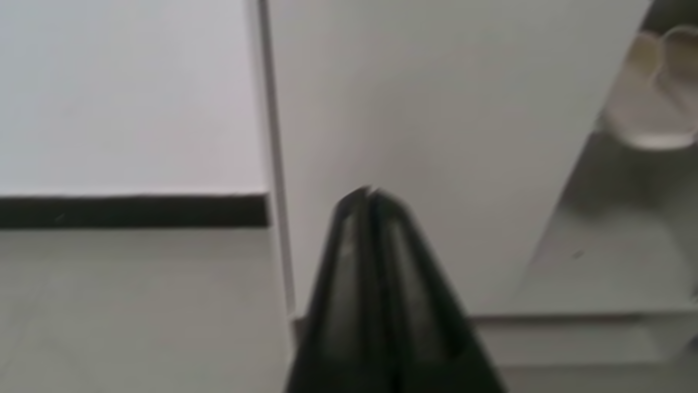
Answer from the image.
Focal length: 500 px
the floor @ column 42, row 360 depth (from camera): 652 millimeters.
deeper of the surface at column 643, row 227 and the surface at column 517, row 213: The surface at column 643, row 227.
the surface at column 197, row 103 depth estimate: 675 millimeters.
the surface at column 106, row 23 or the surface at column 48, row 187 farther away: The surface at column 48, row 187.
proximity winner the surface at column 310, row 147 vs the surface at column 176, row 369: The surface at column 310, row 147.
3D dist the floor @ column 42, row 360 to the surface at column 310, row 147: 537 millimeters.
